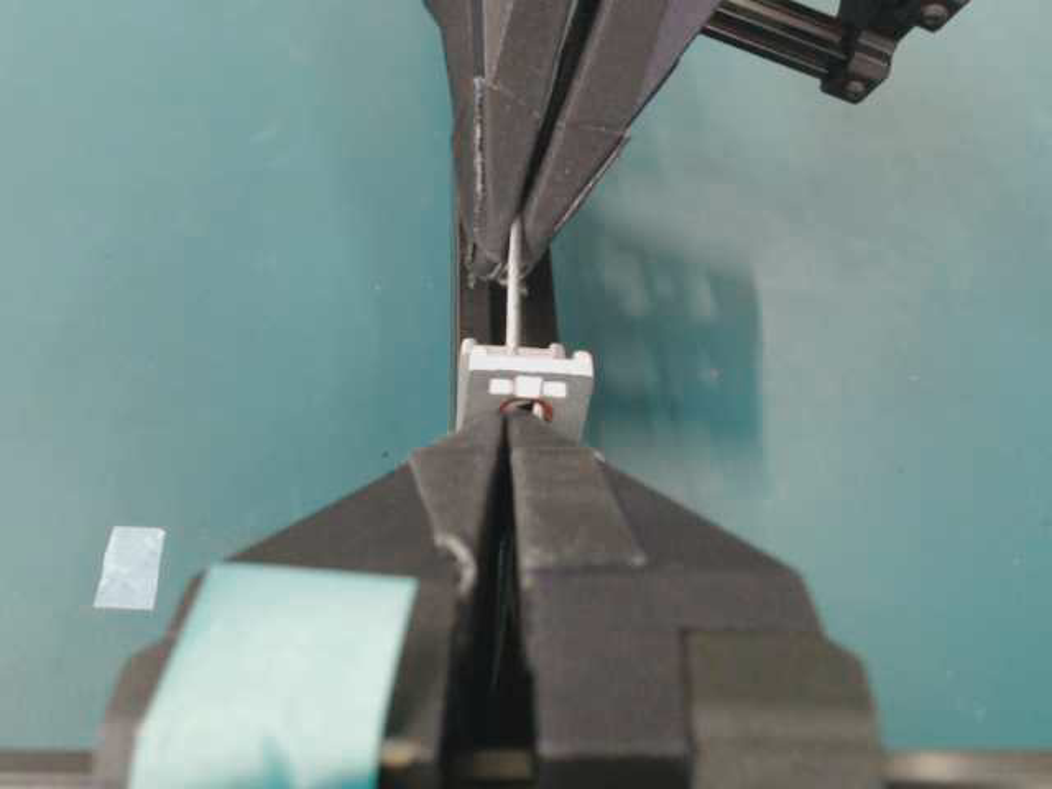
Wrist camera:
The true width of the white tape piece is 0.011 m.
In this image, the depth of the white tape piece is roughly 0.205 m.
